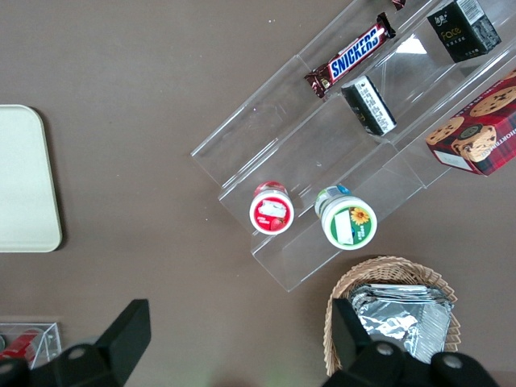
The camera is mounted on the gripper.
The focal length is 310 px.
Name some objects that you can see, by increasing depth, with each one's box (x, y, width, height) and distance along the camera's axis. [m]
1. red cookie box: [426, 69, 90, 107]; 0.297 m
2. white jar green label: [330, 206, 42, 39]; 0.319 m
3. small black box: [427, 0, 74, 62]; 0.362 m
4. small black box: [341, 76, 56, 59]; 0.376 m
5. white jar red label: [250, 181, 43, 54]; 0.380 m
6. brown chocolate bar: [305, 13, 91, 85]; 0.467 m
7. clear plastic container: [192, 0, 247, 186]; 0.518 m
8. silver foil package: [349, 284, 104, 80]; 0.527 m
9. clear plastic display rack: [192, 0, 324, 291]; 0.528 m
10. wicker basket: [323, 256, 137, 120]; 0.530 m
11. white plastic tray: [0, 105, 62, 147]; 0.571 m
12. red can: [0, 328, 44, 34]; 0.582 m
13. clear plastic container: [0, 322, 62, 47]; 0.609 m

